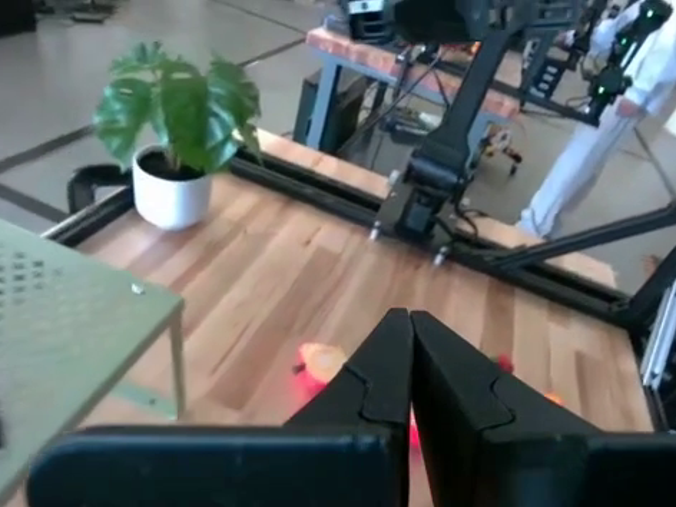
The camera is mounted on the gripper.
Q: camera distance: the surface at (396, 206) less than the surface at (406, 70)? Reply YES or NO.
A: YES
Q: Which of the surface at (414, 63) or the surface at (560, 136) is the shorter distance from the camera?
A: The surface at (414, 63).
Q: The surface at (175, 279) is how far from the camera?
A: 0.567 metres, roughly.
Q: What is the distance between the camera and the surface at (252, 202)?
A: The camera is 0.737 metres from the surface at (252, 202).
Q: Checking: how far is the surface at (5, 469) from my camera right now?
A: Its depth is about 0.227 metres.
